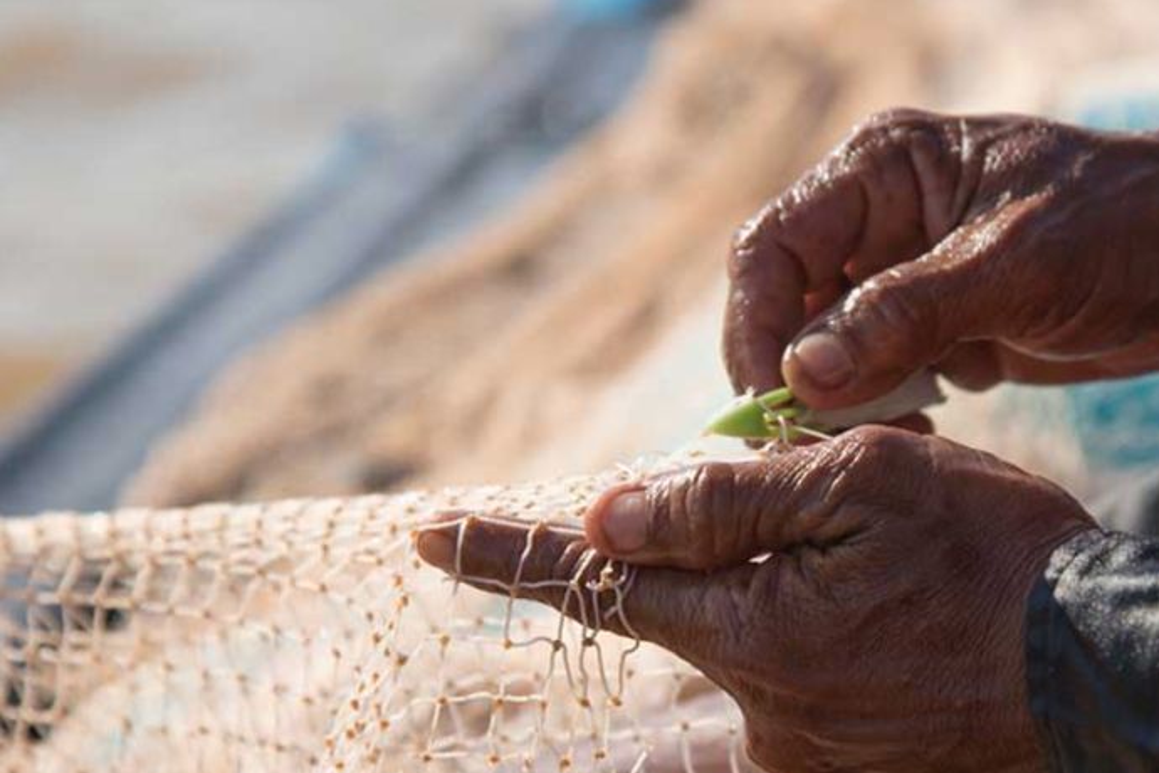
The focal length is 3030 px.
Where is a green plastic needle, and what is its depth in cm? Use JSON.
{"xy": [756, 415], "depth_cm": 92.0}
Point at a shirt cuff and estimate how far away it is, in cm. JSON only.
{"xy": [1144, 716], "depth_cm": 78.1}
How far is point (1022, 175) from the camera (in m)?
0.98
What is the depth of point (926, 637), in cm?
81.2
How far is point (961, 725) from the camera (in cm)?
81.6
